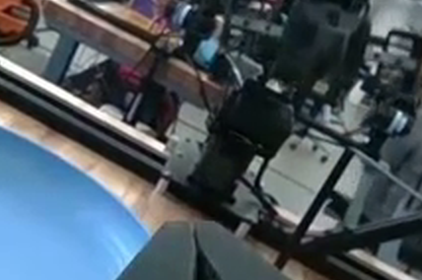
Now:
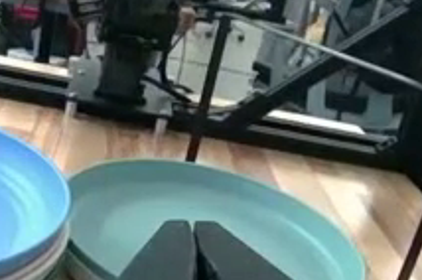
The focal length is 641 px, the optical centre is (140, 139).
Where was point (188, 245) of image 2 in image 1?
on the gripper
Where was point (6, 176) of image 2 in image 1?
[110, 240]
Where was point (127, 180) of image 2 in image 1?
hidden
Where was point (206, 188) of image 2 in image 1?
out of view
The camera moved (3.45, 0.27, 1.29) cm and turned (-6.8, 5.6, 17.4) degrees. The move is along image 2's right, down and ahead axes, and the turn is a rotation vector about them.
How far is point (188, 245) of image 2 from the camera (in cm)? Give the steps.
Same point in image 1: it moves with the camera, so can't triangulate
Depth by eye ≈ 9.2 cm
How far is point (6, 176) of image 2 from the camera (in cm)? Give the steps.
Same point in image 1: (110, 240)
Lens distortion: small
With the camera's turn undone = (110, 240) rotated by (6.8, -5.6, -17.4) degrees = (69, 178)
Shift in x = 69 − 6 = 63 px
Pixels from centre = 69 − 140 = -71 px
Depth = (focal length × move right − pixels from centre × move ahead) / shift = (641 × 3.45 − (-71) × 1.29) / 63 = (2211.45 − (-91.59)) / 63 = 2303.04 / 63 = 36.6 cm
